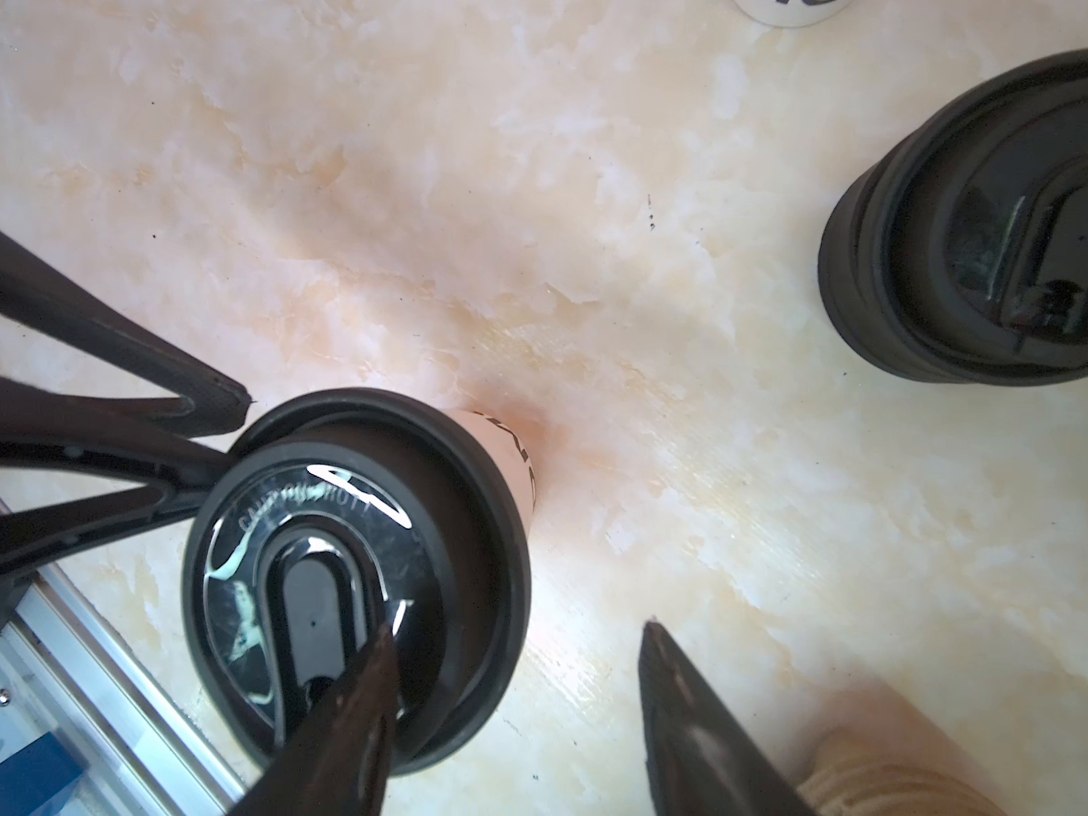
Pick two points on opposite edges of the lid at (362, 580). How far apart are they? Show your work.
Physical size ≈ 8.1 cm
Endpoints: (183, 570), (529, 590)
Size in pixels = √((529 - 183)² + (590 - 570)²) = 347 px
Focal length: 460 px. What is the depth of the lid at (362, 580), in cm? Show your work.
Depth = focal length · physical size / size in pixels = 460 · 8.1 / 347 = 10.7 cm
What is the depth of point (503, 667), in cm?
10.2
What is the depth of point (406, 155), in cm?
22.4
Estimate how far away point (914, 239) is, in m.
0.140
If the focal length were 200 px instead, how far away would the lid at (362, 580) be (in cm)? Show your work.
Depth = focal length · physical size / size in pixels = 200 · 8.1 / 347 = 4.7 cm
